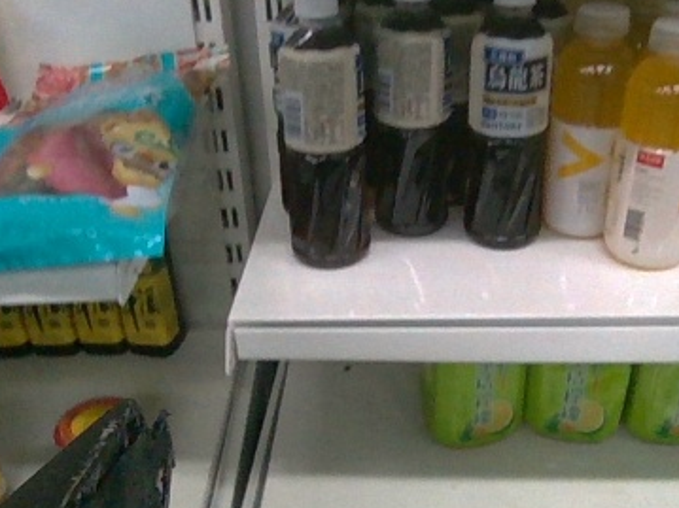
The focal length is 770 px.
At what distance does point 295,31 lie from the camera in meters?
0.54

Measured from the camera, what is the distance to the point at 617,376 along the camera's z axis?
727 mm

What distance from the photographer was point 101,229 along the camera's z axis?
50.6cm

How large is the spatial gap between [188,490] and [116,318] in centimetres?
24.9

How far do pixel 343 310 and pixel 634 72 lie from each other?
10.81 inches

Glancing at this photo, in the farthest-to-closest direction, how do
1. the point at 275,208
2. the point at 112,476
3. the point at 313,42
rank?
the point at 275,208 > the point at 313,42 > the point at 112,476

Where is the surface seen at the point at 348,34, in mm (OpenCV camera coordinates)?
(7, -158, 544)

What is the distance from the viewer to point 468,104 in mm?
620

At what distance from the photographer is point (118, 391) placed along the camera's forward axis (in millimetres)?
895

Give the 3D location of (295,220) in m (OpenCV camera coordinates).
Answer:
(-0.034, -0.027, 0.603)

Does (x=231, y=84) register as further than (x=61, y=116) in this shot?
Yes

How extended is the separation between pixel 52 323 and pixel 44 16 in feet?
1.17

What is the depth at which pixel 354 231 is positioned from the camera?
1.974 feet

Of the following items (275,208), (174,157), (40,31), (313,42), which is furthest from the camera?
(40,31)

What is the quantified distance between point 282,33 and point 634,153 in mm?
283

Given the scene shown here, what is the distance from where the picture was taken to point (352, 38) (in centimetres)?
54.5

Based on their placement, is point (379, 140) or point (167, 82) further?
point (167, 82)

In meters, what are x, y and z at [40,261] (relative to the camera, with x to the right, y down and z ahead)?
(-0.194, 0.005, 0.509)

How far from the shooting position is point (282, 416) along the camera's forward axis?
848 millimetres

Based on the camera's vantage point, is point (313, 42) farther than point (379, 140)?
No

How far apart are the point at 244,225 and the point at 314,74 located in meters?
0.41

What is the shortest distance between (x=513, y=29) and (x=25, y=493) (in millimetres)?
521

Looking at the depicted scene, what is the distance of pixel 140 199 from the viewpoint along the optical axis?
0.54 meters
